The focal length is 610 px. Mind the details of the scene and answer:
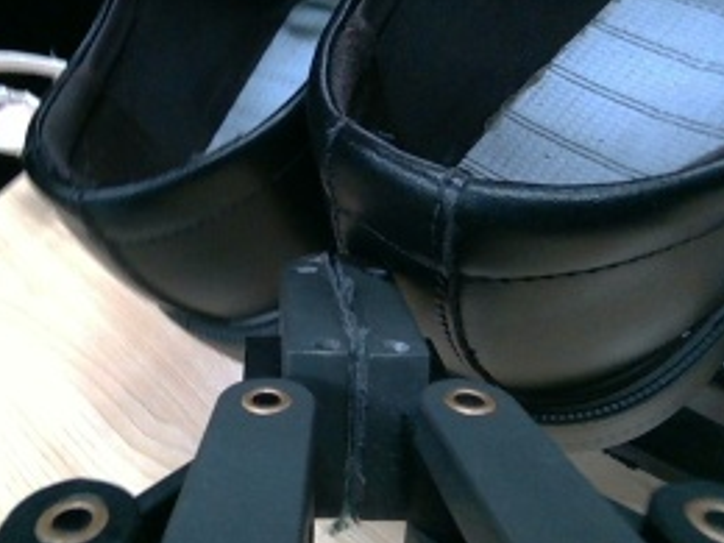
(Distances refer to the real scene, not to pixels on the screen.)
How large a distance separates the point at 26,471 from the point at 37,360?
7.5 cm

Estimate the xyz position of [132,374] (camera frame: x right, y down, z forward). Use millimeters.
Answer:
(-129, 58, 327)

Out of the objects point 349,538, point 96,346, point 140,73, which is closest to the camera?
point 140,73

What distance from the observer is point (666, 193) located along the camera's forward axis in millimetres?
77

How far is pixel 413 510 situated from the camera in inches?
3.23

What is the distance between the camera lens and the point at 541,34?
6.25 inches

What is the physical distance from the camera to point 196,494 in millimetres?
56

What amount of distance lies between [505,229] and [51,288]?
0.388m

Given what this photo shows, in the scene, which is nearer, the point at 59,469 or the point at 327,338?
the point at 327,338

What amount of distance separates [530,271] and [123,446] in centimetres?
26.2

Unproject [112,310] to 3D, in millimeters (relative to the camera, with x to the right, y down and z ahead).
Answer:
(-156, 24, 362)

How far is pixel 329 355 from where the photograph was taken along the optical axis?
0.266 ft

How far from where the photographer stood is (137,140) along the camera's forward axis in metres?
0.170

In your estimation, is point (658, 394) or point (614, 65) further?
point (614, 65)

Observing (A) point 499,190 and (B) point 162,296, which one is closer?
(A) point 499,190

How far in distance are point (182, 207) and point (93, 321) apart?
27.4cm

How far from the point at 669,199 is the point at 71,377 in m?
0.339

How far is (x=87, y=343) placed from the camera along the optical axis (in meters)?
0.350

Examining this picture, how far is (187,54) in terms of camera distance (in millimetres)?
184

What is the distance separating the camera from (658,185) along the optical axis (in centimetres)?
7.7

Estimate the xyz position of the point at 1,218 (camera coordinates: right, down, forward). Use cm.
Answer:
(-29.4, -4.3, 46.1)

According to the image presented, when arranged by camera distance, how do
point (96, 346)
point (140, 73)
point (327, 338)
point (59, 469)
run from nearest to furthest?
point (327, 338), point (140, 73), point (59, 469), point (96, 346)

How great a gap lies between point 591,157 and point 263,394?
11.1cm
